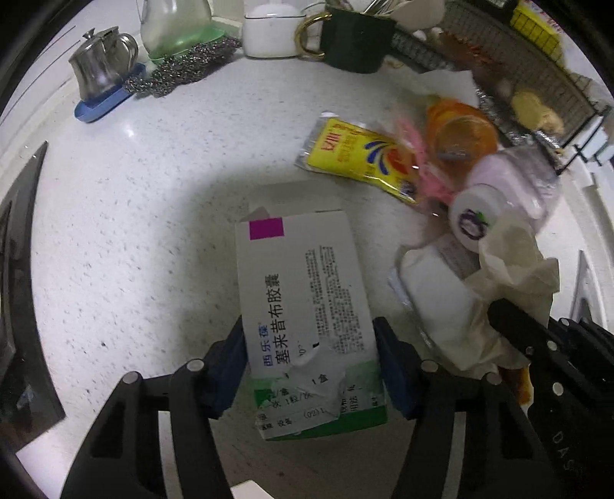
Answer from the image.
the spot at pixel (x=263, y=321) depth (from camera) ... 9.3 cm.
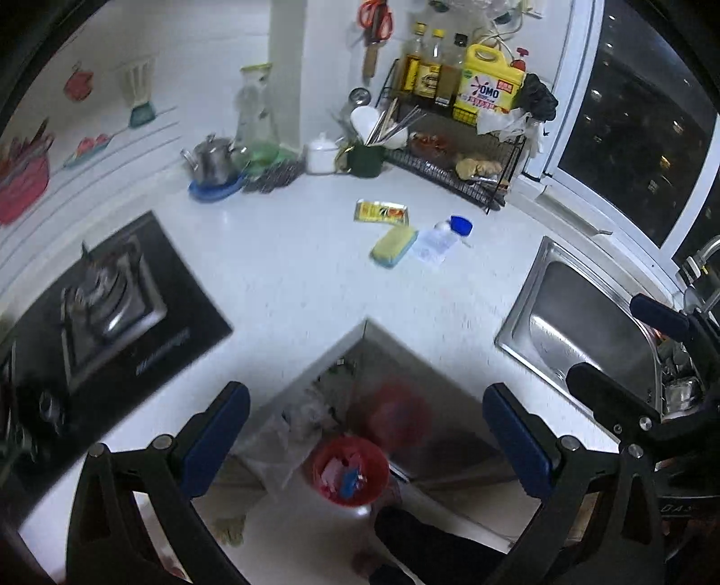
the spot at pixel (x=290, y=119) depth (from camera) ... 51.7 cm.
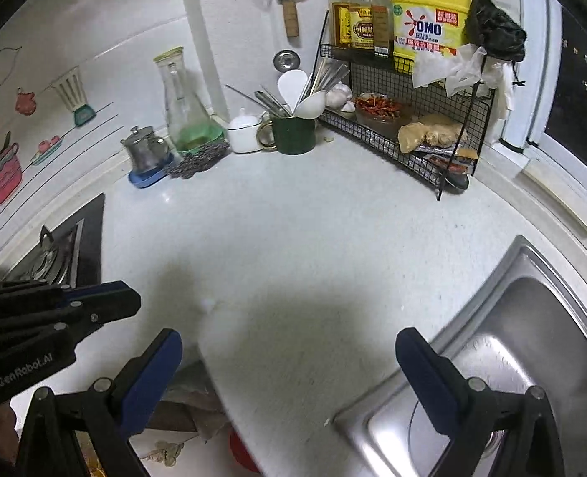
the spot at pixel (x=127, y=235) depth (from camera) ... 39.2 cm.
